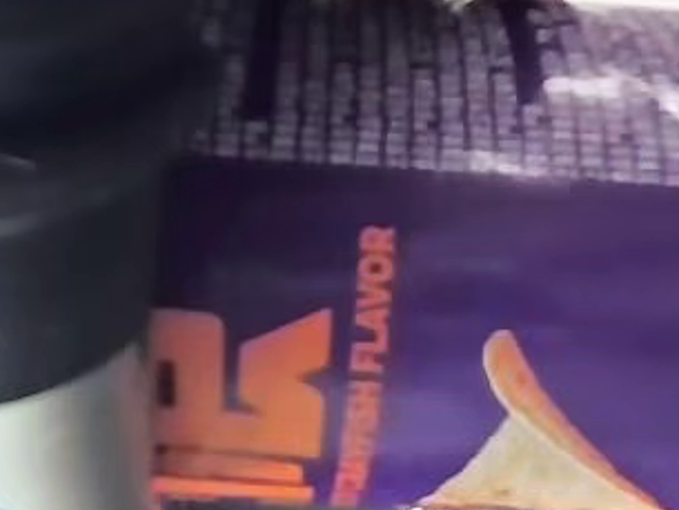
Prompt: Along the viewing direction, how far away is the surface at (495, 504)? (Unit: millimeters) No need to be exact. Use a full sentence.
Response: The surface at (495, 504) lies at roughly 95 millimeters from the camera.

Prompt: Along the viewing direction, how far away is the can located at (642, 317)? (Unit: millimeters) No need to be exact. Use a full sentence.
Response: The can located at (642, 317) lies at roughly 83 millimeters from the camera.

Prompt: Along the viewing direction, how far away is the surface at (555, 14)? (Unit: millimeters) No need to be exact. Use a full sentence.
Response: The surface at (555, 14) lies at roughly 91 millimeters from the camera.

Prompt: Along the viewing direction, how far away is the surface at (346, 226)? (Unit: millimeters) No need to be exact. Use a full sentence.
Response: The surface at (346, 226) lies at roughly 76 millimeters from the camera.

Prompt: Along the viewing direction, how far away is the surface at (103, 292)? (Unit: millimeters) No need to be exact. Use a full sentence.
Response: The surface at (103, 292) lies at roughly 58 millimeters from the camera.

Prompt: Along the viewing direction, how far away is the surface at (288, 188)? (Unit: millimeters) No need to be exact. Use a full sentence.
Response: The surface at (288, 188) lies at roughly 74 millimeters from the camera.

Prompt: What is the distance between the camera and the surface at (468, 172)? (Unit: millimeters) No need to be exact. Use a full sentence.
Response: Relative to the camera, the surface at (468, 172) sits at a depth of 77 millimeters.

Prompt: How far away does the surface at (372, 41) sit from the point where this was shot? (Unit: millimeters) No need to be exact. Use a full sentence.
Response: The estimated depth of the surface at (372, 41) from the camera is 83 millimeters.

